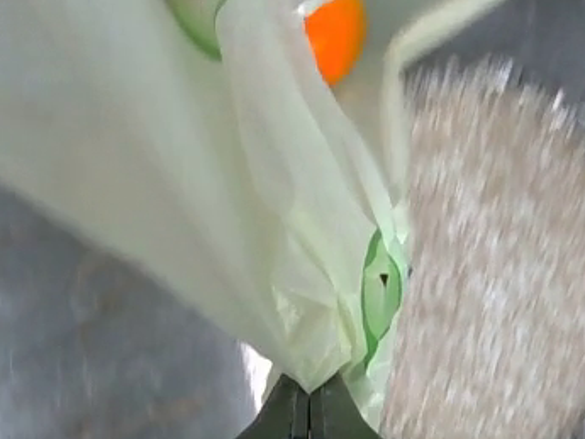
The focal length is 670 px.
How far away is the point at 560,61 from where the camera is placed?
471 millimetres

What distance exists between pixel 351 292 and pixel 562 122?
1.203 ft

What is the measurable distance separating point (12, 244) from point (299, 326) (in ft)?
0.796

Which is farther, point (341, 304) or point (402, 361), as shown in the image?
point (402, 361)

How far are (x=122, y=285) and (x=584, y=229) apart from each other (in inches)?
12.22

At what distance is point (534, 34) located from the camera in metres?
0.463

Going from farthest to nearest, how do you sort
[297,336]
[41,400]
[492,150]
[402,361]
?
[492,150]
[402,361]
[41,400]
[297,336]

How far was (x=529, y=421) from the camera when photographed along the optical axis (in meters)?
0.425

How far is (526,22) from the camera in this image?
461 mm

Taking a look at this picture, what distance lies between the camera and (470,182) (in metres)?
0.424

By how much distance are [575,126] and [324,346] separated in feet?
1.266

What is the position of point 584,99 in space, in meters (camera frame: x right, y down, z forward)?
(0.207, -0.085, 0.474)

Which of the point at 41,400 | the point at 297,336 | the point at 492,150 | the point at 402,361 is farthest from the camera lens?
the point at 492,150

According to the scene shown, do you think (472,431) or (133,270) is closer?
(133,270)

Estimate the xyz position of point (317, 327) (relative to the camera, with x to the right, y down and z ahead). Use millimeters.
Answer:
(5, 22, 133)

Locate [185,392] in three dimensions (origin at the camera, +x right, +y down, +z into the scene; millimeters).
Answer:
(-58, 94, 356)

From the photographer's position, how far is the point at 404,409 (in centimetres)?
39.2

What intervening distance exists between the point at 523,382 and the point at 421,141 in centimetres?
17.3

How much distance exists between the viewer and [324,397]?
0.120 meters

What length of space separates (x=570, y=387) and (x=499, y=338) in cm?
7.0

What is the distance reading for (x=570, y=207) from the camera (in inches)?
17.77

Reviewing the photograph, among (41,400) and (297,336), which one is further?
(41,400)

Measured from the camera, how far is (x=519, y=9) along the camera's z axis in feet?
1.506
